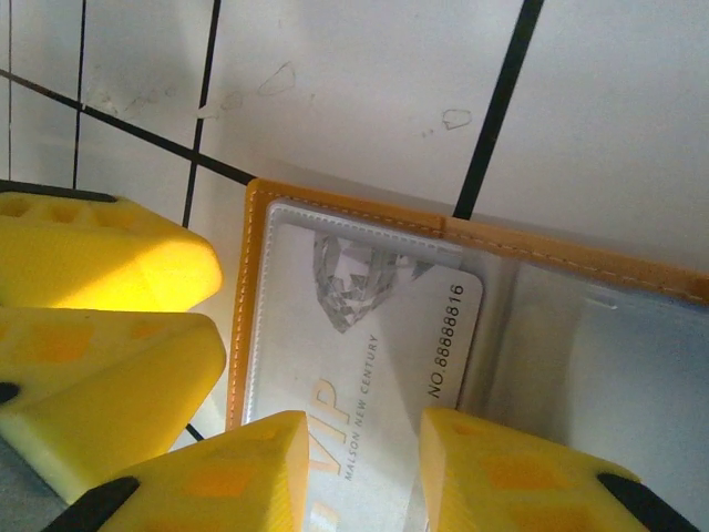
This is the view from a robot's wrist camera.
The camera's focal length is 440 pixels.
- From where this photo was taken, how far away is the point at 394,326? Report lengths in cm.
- approx. 9.6 cm
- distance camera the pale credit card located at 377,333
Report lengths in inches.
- approx. 3.9 in
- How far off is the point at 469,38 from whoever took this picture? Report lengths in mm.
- approx. 88 mm
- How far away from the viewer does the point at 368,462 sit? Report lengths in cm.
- approx. 10.3 cm
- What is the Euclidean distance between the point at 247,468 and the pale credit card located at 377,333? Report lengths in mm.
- approx. 42 mm
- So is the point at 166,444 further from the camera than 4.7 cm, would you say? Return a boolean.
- true
